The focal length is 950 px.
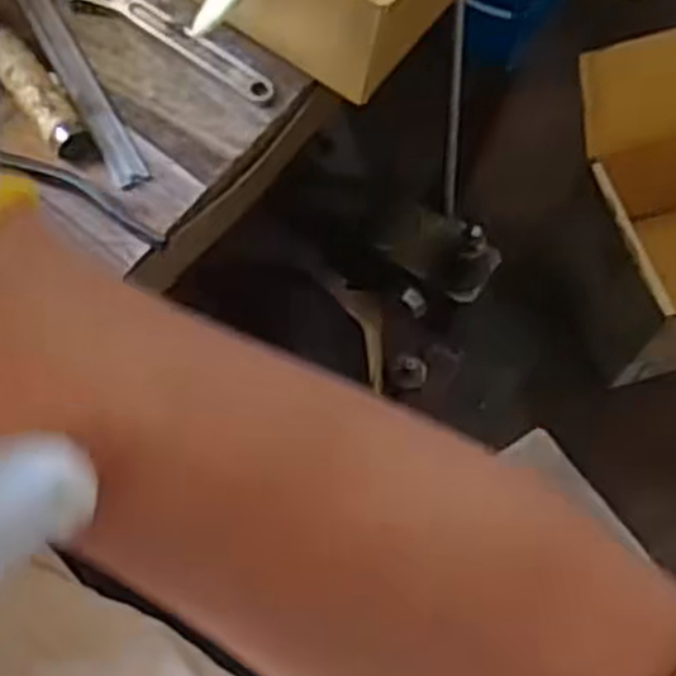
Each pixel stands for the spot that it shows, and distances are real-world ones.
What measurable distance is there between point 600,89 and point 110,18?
775 mm

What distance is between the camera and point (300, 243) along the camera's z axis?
1060 mm

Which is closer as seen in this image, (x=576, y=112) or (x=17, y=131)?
(x=17, y=131)

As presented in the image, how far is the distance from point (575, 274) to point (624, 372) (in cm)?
14.3

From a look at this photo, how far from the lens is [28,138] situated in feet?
1.545

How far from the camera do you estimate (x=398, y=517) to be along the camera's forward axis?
0.216 meters

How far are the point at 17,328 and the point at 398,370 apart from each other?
96.6 cm

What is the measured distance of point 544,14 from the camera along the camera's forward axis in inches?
36.15

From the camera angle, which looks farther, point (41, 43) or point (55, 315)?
point (41, 43)

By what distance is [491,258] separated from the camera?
35.05 inches

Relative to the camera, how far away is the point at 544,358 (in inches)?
51.69

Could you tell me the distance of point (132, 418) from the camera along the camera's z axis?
0.178m

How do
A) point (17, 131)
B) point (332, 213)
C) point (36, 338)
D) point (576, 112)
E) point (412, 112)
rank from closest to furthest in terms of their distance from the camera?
point (36, 338), point (17, 131), point (412, 112), point (332, 213), point (576, 112)

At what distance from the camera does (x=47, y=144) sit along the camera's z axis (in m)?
0.467

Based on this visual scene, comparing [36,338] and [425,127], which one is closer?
[36,338]

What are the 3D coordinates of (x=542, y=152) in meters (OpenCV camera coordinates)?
(0.249, -0.226, 1.258)

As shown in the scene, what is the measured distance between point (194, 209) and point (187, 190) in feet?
0.033

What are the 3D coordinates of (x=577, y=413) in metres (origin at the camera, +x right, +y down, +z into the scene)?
(0.313, 0.104, 1.299)

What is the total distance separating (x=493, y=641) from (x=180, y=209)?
30.0 centimetres

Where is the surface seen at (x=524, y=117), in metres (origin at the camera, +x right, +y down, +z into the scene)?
(0.226, -0.270, 1.258)

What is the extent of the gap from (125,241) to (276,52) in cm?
12.3

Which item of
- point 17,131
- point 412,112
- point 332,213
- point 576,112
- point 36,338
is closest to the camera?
point 36,338

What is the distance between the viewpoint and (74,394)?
0.559 ft
